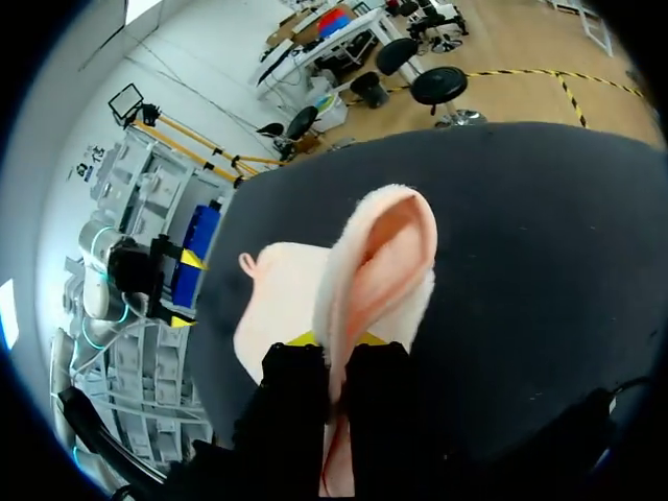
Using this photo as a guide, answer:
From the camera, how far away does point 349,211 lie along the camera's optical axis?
0.28m

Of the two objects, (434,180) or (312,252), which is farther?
(312,252)

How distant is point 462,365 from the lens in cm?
13.6

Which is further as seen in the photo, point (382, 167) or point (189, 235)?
point (189, 235)

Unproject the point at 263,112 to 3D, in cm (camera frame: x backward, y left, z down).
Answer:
(-189.9, 79.6, -143.5)

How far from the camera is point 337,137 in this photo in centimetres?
172.3

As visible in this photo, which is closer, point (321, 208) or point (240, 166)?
point (321, 208)

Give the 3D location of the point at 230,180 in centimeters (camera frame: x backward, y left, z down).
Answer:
(-153.3, 86.3, -54.1)

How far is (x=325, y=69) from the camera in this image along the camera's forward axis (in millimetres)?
2015

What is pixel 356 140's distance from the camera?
1533 millimetres

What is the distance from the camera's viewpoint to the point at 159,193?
1202 mm

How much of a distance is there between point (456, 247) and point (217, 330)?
1.651 ft

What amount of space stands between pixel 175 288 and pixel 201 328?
1347mm

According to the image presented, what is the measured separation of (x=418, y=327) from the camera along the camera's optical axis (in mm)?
173

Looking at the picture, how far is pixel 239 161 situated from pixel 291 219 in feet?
5.64

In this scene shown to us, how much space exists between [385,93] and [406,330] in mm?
1847

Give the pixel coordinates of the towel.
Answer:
(382, 245)

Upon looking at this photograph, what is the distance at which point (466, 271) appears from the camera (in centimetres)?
16.2
